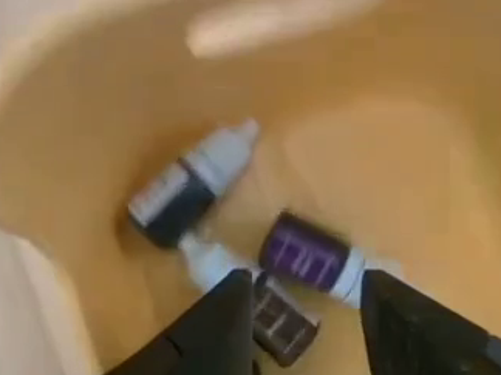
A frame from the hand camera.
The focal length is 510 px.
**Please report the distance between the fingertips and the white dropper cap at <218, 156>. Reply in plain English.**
The distance from the fingertips to the white dropper cap at <218, 156> is 6.0 cm.

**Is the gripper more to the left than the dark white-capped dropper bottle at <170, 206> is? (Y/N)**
N.

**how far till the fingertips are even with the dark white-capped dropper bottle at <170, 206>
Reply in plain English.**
Moving straight along its axis, the tool tip reaches the level of the dark white-capped dropper bottle at <170, 206> after 4.5 cm.

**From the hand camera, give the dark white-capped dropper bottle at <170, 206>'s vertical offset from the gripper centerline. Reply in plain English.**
Looking through the wrist camera, the vertical separation between the gripper's forward line and the dark white-capped dropper bottle at <170, 206> is 0.6 cm up.

